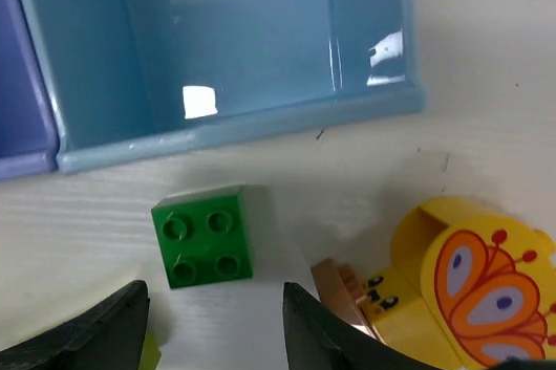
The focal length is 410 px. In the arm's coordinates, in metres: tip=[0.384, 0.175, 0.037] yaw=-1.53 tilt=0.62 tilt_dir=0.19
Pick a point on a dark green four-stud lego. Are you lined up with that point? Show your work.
Dark green four-stud lego: at (200, 226)
Spot straight below the gripper: (214, 289)
Error right in the picture ~ -0.005 m
Error up in the picture ~ 0.024 m
Picture right, in the arm's axes = (cos(yaw), sin(yaw)) = (cos(-1.53), sin(-1.53)) = (0.041, -0.999)
Picture up, in the arm's axes = (-sin(yaw), cos(yaw)) = (0.999, 0.041)
Move = error right * picture right + error up * picture up = -0.005 * (0.041, -0.999) + 0.024 * (0.999, 0.041) = (0.024, 0.006) m
Target = tip + move = (0.384, 0.175) + (0.024, 0.006) = (0.408, 0.181) m
Distance to move = sqrt(0.024**2 + 0.006**2) = 0.025 m
Lined up (within 0.02 m)? 0.025 >= 0.02, so no
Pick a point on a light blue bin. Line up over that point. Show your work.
Light blue bin: at (153, 73)
Spot straight below the gripper: (214, 289)
Error right in the picture ~ -0.023 m
Error up in the picture ~ 0.076 m
Picture right, in the arm's axes = (cos(yaw), sin(yaw)) = (cos(-1.53), sin(-1.53)) = (0.041, -0.999)
Picture up, in the arm's axes = (-sin(yaw), cos(yaw)) = (0.999, 0.041)
Move = error right * picture right + error up * picture up = -0.023 * (0.041, -0.999) + 0.076 * (0.999, 0.041) = (0.075, 0.026) m
Target = tip + move = (0.384, 0.175) + (0.075, 0.026) = (0.459, 0.201) m
Distance to move = sqrt(0.075**2 + 0.026**2) = 0.079 m
Lined up before moving (within 0.02 m)? 0.079 >= 0.02, so no
